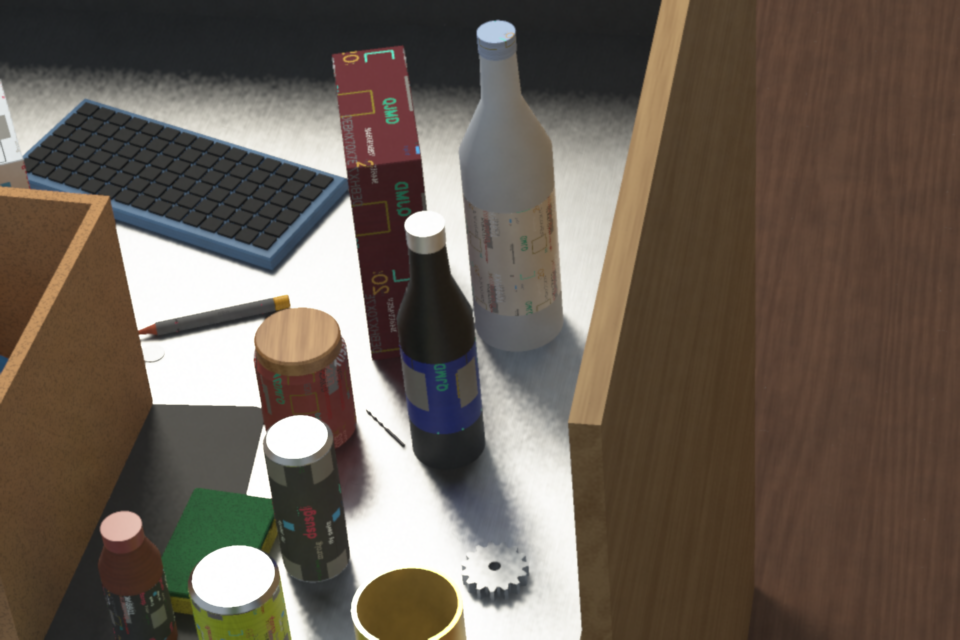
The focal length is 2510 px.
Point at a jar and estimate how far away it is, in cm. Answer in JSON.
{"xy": [304, 370], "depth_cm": 197.5}
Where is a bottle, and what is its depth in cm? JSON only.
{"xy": [134, 581], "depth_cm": 182.7}
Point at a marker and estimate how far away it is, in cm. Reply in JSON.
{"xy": [217, 315], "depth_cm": 216.5}
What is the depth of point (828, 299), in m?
3.349
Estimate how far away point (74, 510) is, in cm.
194.4
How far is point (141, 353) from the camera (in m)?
2.059
